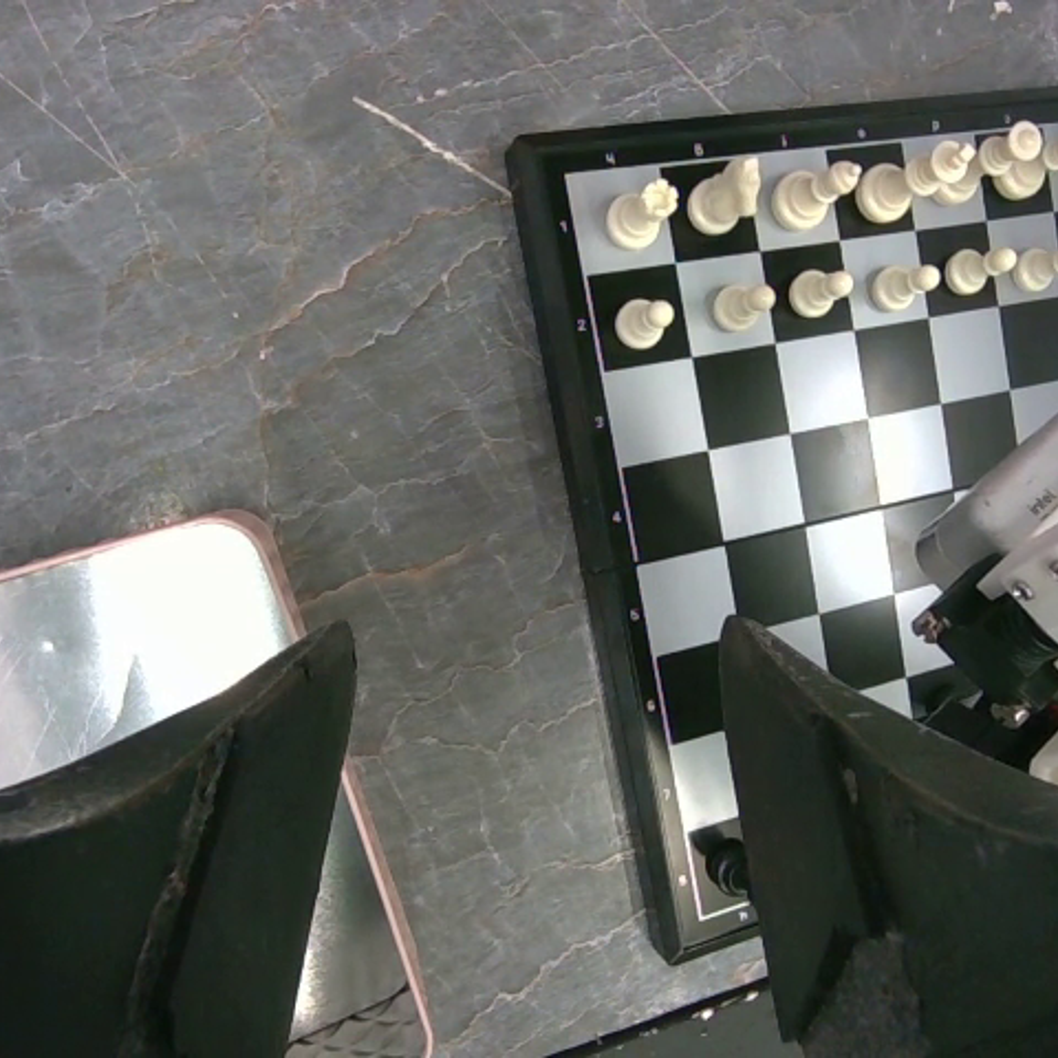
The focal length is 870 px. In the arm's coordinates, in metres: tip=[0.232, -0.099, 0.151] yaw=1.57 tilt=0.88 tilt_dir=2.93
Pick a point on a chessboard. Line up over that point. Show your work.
Chessboard: at (761, 472)
Spot straight below the gripper: (433, 586)
Offset right in the picture ≈ 0.111 m
Offset up in the picture ≈ 0.037 m
Picture right, in the arm's axes = (cos(yaw), sin(yaw)) = (cos(1.57), sin(1.57)) = (0.001, 1.000)
Picture up, in the arm's axes = (-sin(yaw), cos(yaw)) = (-1.000, 0.001)
Move = offset right × picture right + offset up × picture up = 0.111 × (0.001, 1.000) + 0.037 × (-1.000, 0.001) = (-0.037, 0.111) m
New position = tip + move = (0.232, -0.099) + (-0.037, 0.111) = (0.195, 0.012) m
Distance to move = √((-0.037)² + 0.111²) = 0.117 m
Already lined up (within 0.02 m)? 0.117 ≥ 0.02, so no
